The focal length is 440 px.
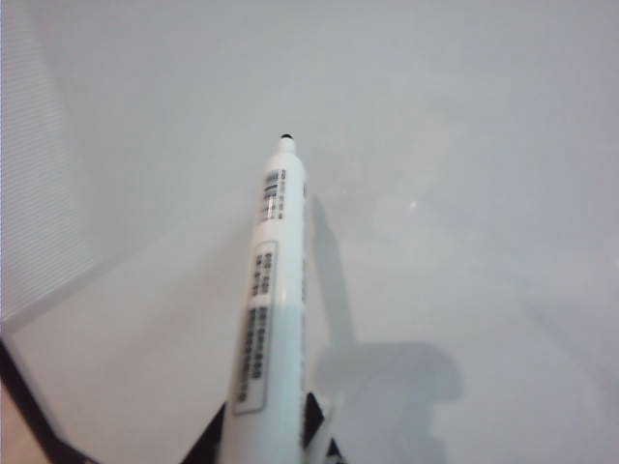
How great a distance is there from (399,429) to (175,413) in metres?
0.261

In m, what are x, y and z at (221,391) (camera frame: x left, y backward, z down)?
(0.083, -0.390, 0.142)

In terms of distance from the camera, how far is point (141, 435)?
1.684ft

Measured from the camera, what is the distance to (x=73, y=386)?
1.858 ft

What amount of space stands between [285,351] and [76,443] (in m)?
0.691

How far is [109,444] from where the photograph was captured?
0.568m

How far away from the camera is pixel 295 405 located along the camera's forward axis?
3.45 inches

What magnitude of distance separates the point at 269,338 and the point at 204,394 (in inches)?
13.68

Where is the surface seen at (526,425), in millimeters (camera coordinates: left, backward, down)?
(-110, -230, 102)

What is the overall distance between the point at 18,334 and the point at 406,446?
0.544 meters

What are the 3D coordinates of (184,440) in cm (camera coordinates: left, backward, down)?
(13.6, -45.8, 21.8)

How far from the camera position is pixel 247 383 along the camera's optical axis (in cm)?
8.9

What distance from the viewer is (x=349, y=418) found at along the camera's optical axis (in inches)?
11.90

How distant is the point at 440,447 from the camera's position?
269mm

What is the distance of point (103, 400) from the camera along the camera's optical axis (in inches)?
20.92

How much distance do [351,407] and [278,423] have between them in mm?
231

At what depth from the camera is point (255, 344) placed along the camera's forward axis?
0.313 ft
